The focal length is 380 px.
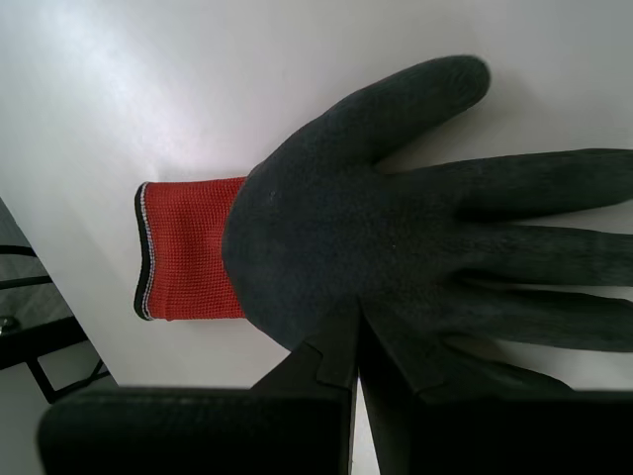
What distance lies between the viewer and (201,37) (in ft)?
0.698

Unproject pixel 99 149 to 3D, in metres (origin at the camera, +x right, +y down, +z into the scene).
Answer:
(-0.146, -0.058, 0.247)

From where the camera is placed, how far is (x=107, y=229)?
252 mm

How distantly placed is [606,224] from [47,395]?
556 mm

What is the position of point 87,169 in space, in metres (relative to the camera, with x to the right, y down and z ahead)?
(-0.157, -0.046, 0.253)

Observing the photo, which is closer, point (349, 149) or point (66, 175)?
point (349, 149)

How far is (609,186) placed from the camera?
0.141 m

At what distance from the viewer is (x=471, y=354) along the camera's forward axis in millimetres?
176

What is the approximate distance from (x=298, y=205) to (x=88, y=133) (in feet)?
0.562

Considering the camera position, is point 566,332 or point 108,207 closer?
point 566,332

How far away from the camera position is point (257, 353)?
0.729 ft

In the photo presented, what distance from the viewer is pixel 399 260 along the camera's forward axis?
16.1 centimetres

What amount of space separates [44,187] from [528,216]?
1.003 ft

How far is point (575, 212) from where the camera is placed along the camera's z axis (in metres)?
0.157

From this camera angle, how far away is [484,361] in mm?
172

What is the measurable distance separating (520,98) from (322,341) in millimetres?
144

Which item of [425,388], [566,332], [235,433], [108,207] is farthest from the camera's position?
[108,207]

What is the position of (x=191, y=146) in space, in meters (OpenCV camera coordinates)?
(-0.076, -0.054, 0.222)

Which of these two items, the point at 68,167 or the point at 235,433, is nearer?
the point at 235,433

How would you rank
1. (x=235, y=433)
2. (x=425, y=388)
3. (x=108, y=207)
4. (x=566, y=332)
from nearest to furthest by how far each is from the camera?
(x=235, y=433)
(x=425, y=388)
(x=566, y=332)
(x=108, y=207)

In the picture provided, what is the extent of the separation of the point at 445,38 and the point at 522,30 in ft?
0.101

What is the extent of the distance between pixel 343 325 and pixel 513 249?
0.100m

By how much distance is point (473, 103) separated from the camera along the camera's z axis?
154mm
